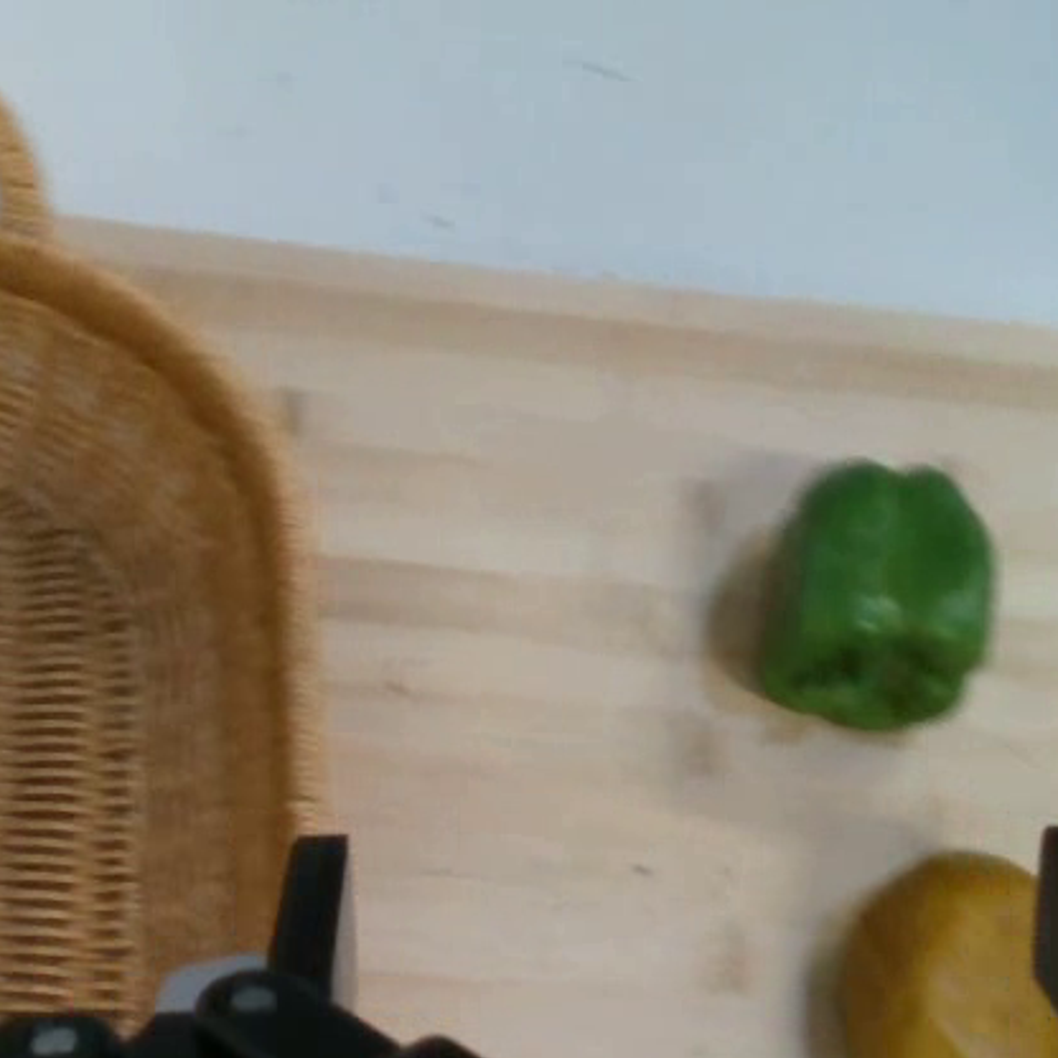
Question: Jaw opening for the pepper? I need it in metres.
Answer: 0.067 metres

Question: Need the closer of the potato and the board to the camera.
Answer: The potato is nearer.

